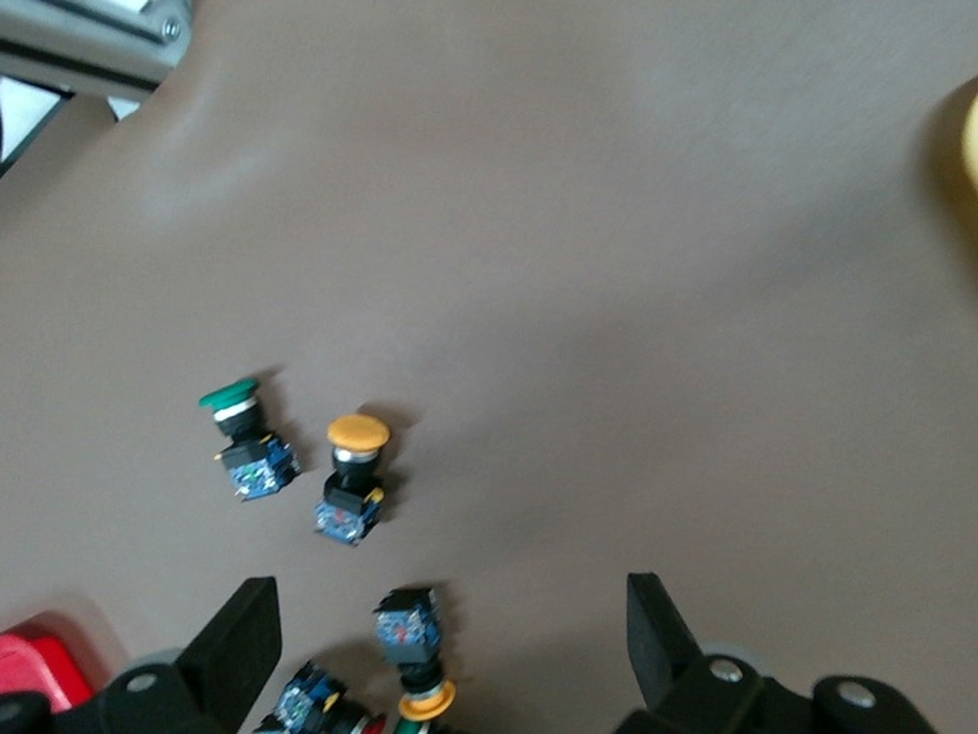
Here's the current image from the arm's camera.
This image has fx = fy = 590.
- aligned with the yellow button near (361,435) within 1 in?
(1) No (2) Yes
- (1)
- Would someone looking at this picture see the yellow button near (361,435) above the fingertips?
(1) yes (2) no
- (1)
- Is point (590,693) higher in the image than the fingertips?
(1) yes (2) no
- (2)
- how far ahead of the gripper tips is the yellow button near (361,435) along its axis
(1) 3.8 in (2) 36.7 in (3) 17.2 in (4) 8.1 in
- (4)
